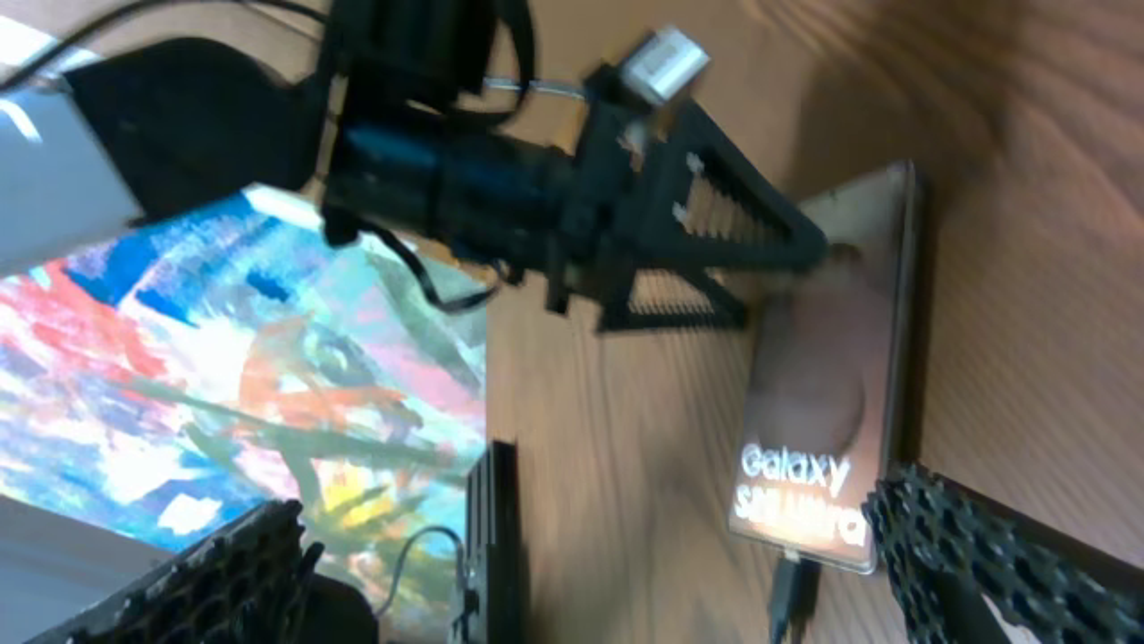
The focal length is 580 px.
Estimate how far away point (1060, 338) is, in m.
0.172
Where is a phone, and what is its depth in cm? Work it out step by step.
Position in the image: (832, 349)
Opposite edges: (802, 556), (860, 177)
Span in pixels = sqrt((860 - 802)^2 + (556 - 177)^2) = 383 px
True span ≈ 15.6 cm
Depth = focal length * true span / span in pixels = 580 * 15.6 / 383 = 23.6 cm
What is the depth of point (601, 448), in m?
0.388
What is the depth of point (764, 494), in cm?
23.7
